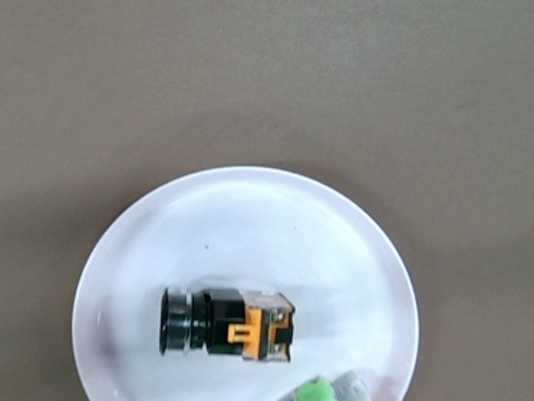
How wide is the tiny black orange-ended switch at (221, 319) from the gripper's point of view? A rough figure will do. Answer in a sentence.
=> To fit around the tiny black orange-ended switch at (221, 319), the fingers should spread 33 mm.
Checking: how far is the tiny black orange-ended switch at (221, 319) from my camera right now? A rough figure will do. Answer in a sentence.
=> In camera coordinates, the tiny black orange-ended switch at (221, 319) has a depth of 273 mm.
The tiny black orange-ended switch at (221, 319), length end to end? A rough figure will do. Answer in a sentence.
=> Lengthwise, the tiny black orange-ended switch at (221, 319) comes in at around 65 mm.
